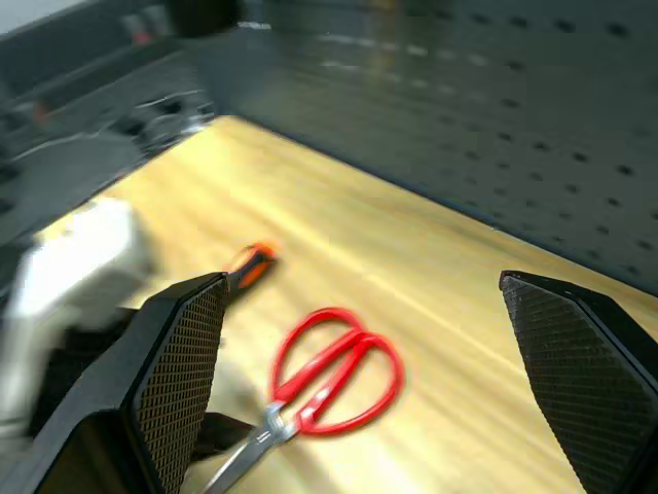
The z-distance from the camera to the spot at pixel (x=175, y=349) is 72 millimetres.
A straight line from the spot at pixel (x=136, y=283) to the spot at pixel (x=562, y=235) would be 268 millimetres long.
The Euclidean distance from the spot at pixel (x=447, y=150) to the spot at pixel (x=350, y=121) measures 110 millimetres.
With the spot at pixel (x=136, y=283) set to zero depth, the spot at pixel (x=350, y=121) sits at 230 millimetres.
